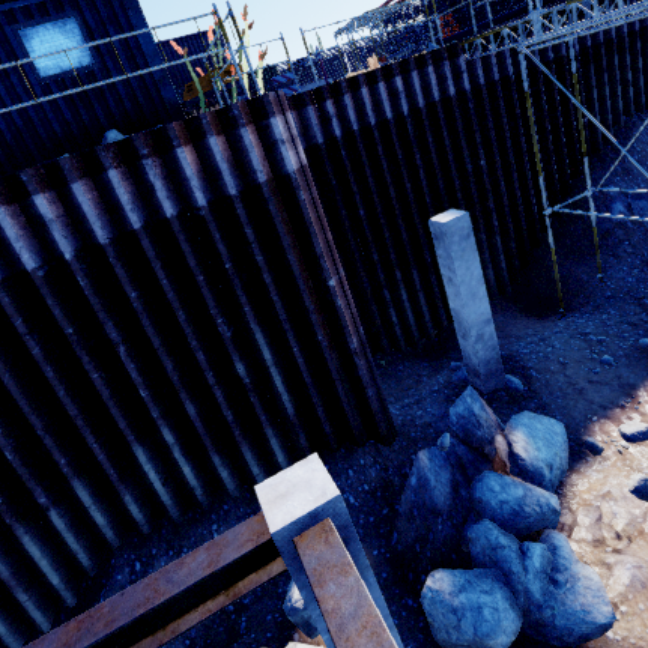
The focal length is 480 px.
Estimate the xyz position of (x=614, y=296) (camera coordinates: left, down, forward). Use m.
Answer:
(-7.95, -0.77, 12.74)

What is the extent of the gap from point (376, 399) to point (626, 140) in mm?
12370

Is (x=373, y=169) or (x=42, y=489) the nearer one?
(x=42, y=489)

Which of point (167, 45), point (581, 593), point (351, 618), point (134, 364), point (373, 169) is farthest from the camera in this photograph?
point (167, 45)

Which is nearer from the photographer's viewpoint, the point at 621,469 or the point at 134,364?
the point at 134,364

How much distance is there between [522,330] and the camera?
523 inches

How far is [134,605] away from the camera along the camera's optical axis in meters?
3.90

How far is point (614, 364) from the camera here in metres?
10.6

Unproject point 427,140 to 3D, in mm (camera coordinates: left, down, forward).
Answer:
(-2833, -4993, 12528)

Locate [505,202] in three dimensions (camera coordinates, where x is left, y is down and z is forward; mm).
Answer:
(-5496, -3688, 13942)

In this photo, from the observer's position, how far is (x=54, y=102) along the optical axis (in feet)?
27.6

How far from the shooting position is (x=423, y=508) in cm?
796

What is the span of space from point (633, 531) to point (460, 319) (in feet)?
15.8

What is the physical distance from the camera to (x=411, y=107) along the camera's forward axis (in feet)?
40.1

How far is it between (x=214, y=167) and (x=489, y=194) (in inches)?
364

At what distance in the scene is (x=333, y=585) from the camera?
344 centimetres

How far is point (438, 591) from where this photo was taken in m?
6.88

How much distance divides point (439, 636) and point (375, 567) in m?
1.57

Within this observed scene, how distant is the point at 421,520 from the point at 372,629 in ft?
17.1

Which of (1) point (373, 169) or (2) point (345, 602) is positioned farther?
(1) point (373, 169)

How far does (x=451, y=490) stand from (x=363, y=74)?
31.7 ft

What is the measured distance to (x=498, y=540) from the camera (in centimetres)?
693

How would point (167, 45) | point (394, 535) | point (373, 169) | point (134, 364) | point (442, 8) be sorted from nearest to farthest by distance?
1. point (134, 364)
2. point (394, 535)
3. point (373, 169)
4. point (442, 8)
5. point (167, 45)
